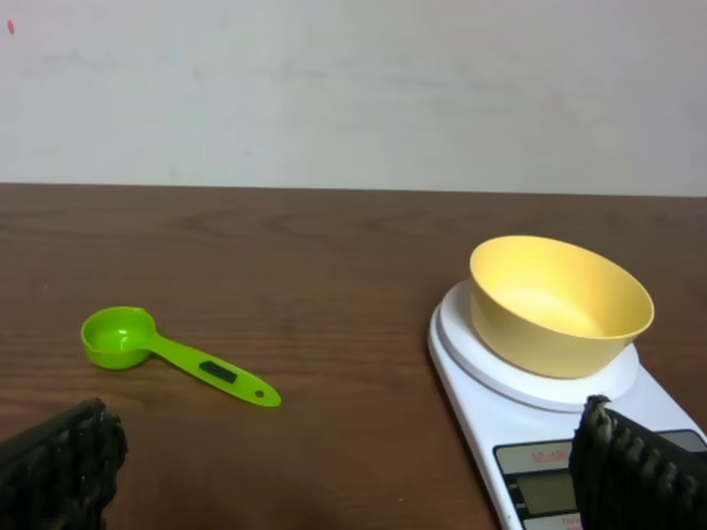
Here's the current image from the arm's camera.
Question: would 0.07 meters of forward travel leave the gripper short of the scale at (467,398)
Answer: Yes.

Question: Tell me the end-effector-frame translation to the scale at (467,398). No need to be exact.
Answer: You'd move 0.07 meters to the right, 0.13 meters down and 0.16 meters forward.

